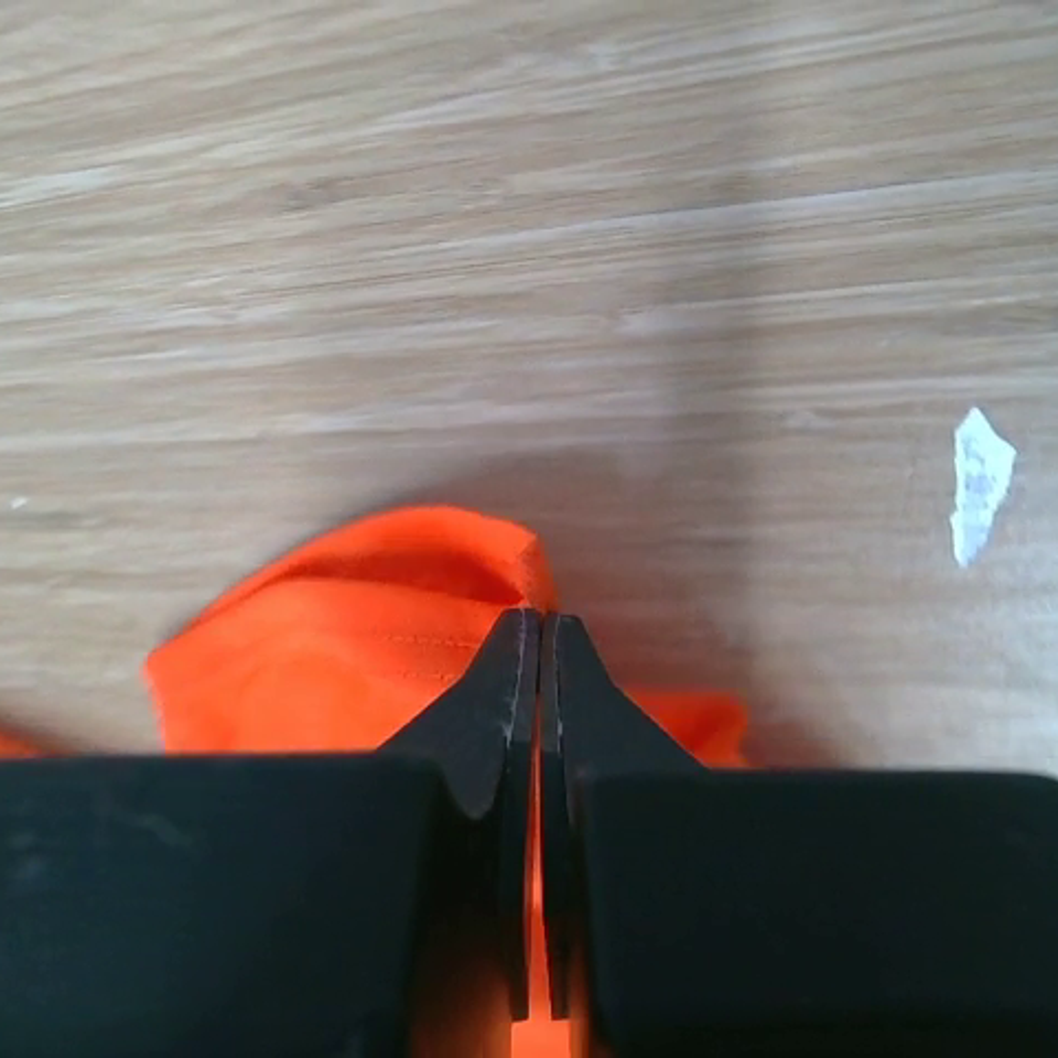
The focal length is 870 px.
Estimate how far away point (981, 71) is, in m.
0.147
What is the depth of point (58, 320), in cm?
22.1
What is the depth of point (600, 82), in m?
0.167
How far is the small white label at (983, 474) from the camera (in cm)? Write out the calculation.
Real span ≈ 2.5 cm
Edge pixels: (979, 553), (986, 418)
Apparent span = √((986 − 979)² + (553 − 418)²) = 135 px
Depth = focal length × real span ÷ apparent span = 870 × 2.5 ÷ 135 = 16.1 cm
